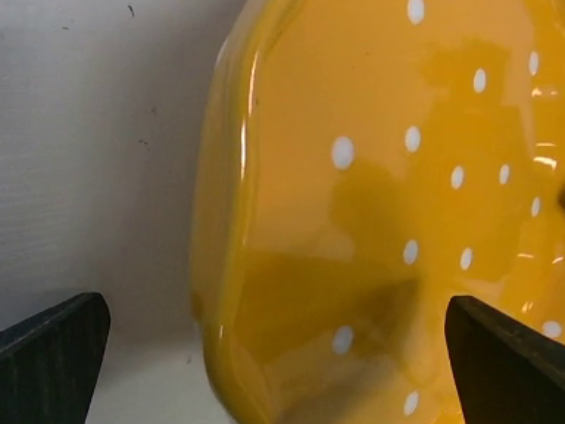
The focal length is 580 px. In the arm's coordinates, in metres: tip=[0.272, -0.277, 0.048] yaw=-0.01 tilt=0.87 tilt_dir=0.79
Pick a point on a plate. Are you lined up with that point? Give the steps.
Plate: at (415, 87)
Going straight down, the gripper lands at: (245, 290)
Error right in the picture: about 0.063 m
Error up in the picture: about 0.053 m
Picture right, in the arm's axes = (cos(yaw), sin(yaw)) = (cos(-0.01), sin(-0.01)) = (1.000, -0.010)
Picture up, in the arm's axes = (-sin(yaw), cos(yaw)) = (0.010, 1.000)
Move = error right * picture right + error up * picture up = 0.063 * (1.000, -0.010) + 0.053 * (0.010, 1.000) = (0.064, 0.052) m
Goal = tip + move = (0.272, -0.277) + (0.064, 0.052) = (0.336, -0.225) m
Length of the move = sqrt(0.064^2 + 0.052^2) = 0.082 m
Lined up (within 0.02 m)? 0.082 >= 0.02, so no
